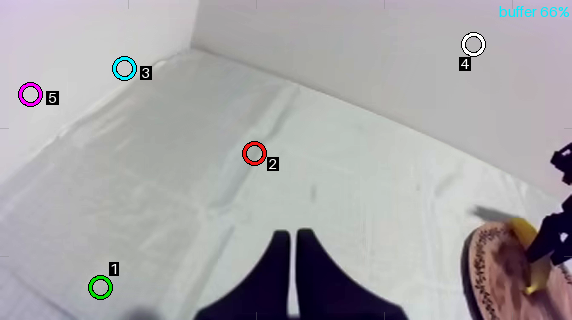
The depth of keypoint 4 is 49.9 cm.
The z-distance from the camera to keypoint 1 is 24.9 cm.
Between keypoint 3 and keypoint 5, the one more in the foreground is keypoint 5.
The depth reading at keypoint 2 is 44.0 cm.
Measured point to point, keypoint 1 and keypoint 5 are 25.3 cm apart.
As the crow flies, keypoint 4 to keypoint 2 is 43.6 cm.
